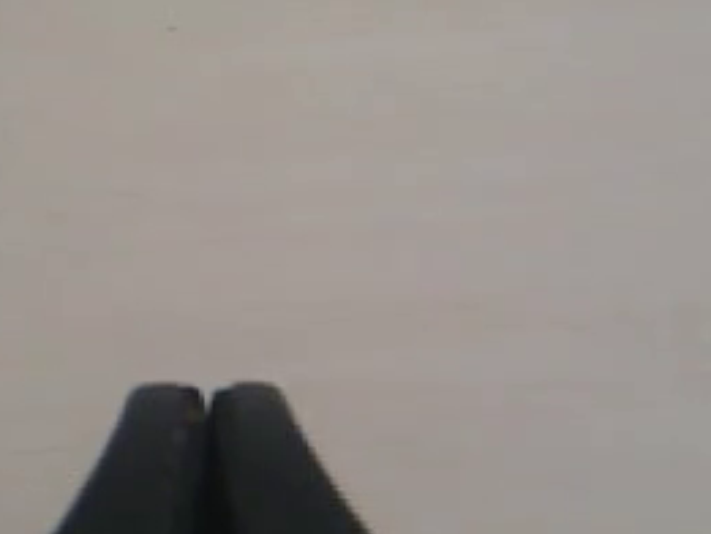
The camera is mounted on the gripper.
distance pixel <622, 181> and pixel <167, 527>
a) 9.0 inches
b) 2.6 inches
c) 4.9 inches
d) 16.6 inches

d

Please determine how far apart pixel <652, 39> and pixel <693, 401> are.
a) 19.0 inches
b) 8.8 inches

b

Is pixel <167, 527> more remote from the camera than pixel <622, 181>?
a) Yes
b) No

b

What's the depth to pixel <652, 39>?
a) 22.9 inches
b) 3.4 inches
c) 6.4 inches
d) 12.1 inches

a

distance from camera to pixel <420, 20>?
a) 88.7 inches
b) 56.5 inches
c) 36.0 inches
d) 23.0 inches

d

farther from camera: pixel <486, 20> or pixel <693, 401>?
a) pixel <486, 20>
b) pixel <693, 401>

a

